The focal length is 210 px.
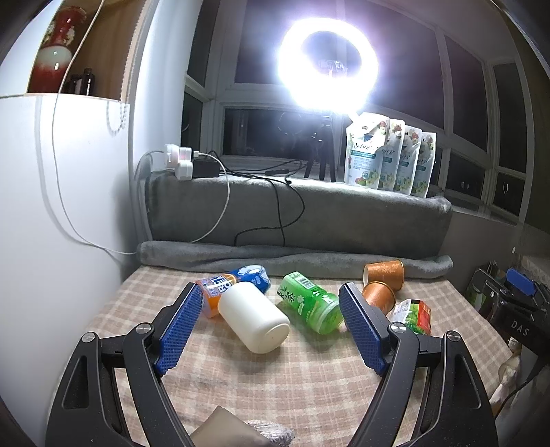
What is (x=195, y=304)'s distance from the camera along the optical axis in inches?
4.21

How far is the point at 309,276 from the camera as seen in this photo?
456 millimetres

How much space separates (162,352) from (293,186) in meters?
0.407

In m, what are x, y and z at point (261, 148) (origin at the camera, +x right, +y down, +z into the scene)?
(-0.055, -0.465, 1.169)

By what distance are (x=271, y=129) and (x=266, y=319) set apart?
43.74 inches

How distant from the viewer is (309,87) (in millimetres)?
438

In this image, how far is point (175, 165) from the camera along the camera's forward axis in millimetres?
414

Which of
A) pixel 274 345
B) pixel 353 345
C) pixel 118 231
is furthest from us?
pixel 118 231

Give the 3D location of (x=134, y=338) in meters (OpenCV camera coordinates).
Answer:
(-0.056, 0.045, 0.065)

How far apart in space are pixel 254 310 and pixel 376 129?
544 mm

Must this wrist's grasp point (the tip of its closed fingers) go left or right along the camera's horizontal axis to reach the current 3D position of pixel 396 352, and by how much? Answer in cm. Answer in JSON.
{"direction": "right", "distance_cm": 4.7}

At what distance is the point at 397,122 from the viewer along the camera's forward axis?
0.477 m

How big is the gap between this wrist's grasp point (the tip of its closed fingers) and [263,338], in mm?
150

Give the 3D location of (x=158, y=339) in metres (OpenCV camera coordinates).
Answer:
(-0.045, 0.045, 0.068)

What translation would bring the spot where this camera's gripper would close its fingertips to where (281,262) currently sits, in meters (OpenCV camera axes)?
(0.023, 0.037, 0.317)

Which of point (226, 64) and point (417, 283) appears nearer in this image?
point (417, 283)

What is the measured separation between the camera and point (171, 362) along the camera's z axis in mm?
69

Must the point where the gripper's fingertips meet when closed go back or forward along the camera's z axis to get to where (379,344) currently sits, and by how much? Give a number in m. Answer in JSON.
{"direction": "back", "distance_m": 0.063}

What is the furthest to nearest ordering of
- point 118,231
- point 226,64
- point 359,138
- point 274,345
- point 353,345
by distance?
point 226,64 → point 359,138 → point 118,231 → point 353,345 → point 274,345

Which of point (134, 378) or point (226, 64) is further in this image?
point (226, 64)

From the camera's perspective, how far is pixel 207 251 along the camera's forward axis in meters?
0.443

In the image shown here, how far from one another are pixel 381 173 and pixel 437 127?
1105 mm

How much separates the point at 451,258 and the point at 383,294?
0.441 metres

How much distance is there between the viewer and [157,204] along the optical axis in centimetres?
44.8

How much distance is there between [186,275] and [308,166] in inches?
15.66

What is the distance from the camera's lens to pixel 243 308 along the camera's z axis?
27.1cm
